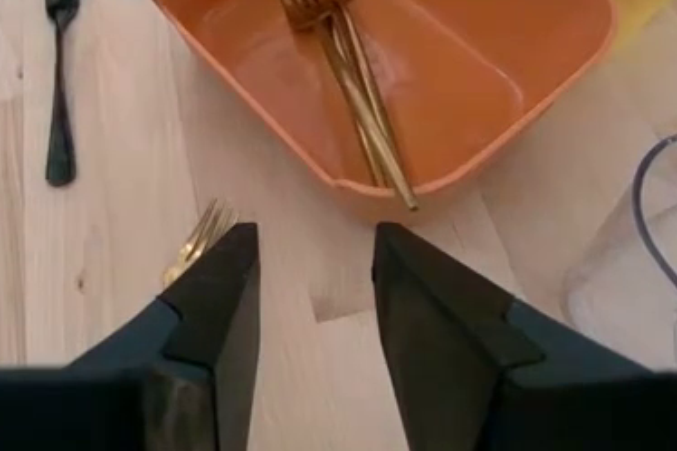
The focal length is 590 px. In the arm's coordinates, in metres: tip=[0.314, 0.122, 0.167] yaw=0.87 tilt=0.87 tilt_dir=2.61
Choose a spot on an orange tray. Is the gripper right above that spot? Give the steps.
Orange tray: pixel (484, 11)
Where the gripper would land: (357, 385)
Error right in the image ≈ 0.080 m
Error up in the image ≈ 0.181 m
Image right, in the arm's axes = (cos(yaw), sin(yaw)) = (cos(0.87), sin(0.87)) = (0.645, 0.764)
Image up, in the arm's axes = (-sin(yaw), cos(yaw)) = (-0.764, 0.645)
Move = error right · image right + error up · image up = 0.080 · (0.645, 0.764) + 0.181 · (-0.764, 0.645) = (-0.087, 0.178) m
Target = tip + move = (0.314, 0.122) + (-0.087, 0.178) = (0.227, 0.300) m
Length of the move = √((-0.087)² + 0.178²) = 0.198 m
Lined up (within 0.02 m)? 0.198 ≥ 0.02, so no
